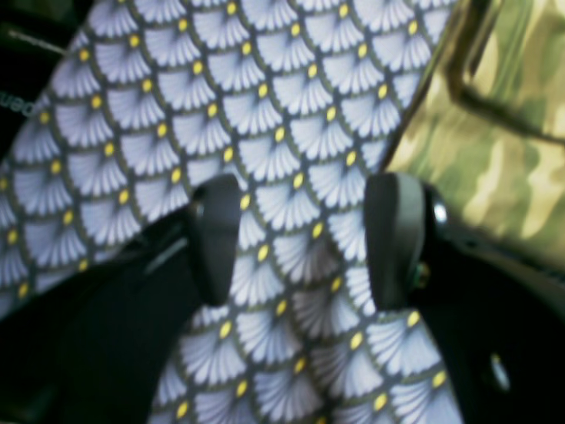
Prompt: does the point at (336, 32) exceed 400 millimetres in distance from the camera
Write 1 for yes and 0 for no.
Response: 0

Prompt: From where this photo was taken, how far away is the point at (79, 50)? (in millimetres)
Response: 191 millimetres

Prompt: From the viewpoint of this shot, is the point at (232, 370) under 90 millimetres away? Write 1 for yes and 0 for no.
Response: 0

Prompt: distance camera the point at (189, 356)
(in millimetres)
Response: 150 millimetres

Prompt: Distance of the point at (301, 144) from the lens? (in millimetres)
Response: 165 millimetres

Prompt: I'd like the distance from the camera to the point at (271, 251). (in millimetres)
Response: 155 millimetres

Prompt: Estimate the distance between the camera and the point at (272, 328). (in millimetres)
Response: 148 millimetres

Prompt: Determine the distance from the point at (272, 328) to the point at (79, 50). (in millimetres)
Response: 188 millimetres

